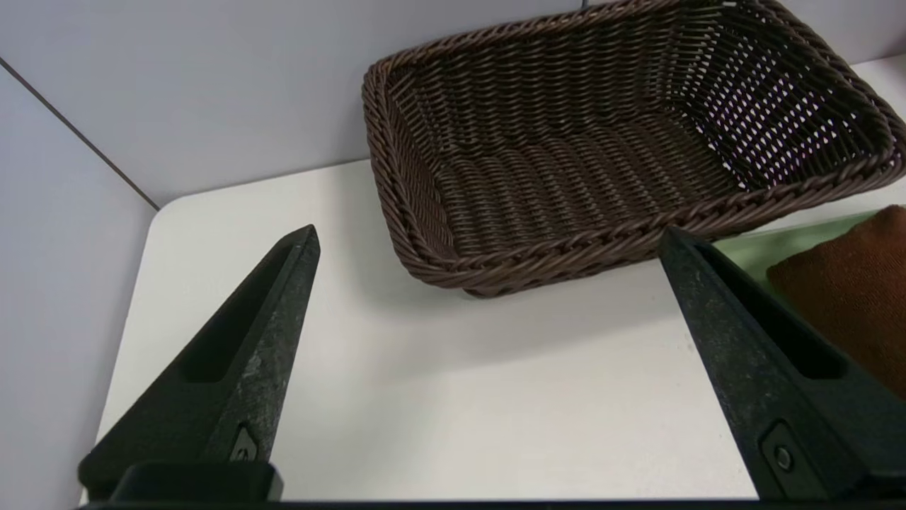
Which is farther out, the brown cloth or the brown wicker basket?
the brown wicker basket
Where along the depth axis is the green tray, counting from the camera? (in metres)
~0.321 m
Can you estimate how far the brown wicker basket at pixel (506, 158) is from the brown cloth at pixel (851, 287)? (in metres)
~0.245 m
